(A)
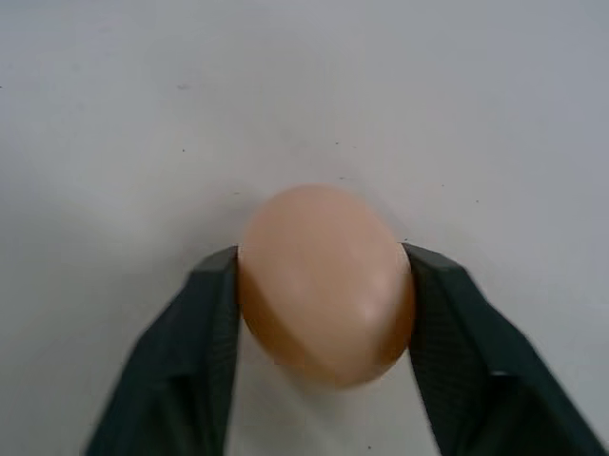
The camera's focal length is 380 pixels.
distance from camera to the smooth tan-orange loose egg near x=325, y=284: 7.6 cm
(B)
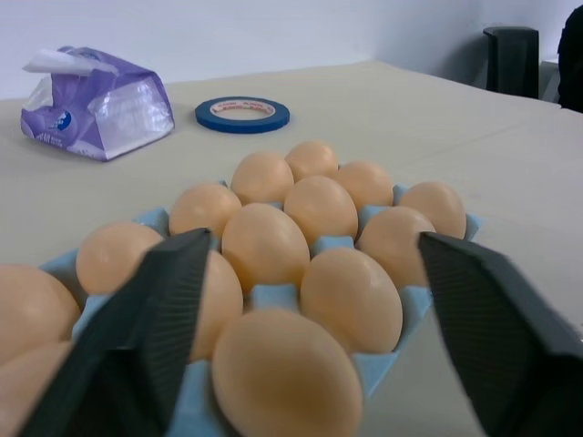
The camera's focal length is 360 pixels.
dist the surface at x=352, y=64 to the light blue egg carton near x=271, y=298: 73.8 cm
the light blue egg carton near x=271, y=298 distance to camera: 15.3 cm
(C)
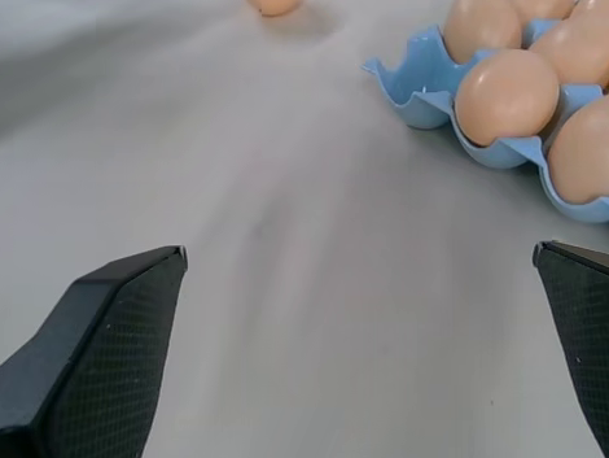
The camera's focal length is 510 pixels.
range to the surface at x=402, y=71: 26.2 cm
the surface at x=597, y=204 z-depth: 19.1 cm
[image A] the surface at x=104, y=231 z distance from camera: 12.1 cm
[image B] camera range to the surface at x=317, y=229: 19.5 cm
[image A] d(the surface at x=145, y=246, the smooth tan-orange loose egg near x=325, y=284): 6.8 cm
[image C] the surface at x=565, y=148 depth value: 20.1 cm
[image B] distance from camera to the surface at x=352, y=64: 77.4 cm
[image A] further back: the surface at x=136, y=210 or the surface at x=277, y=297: the surface at x=136, y=210
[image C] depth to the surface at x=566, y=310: 8.9 cm
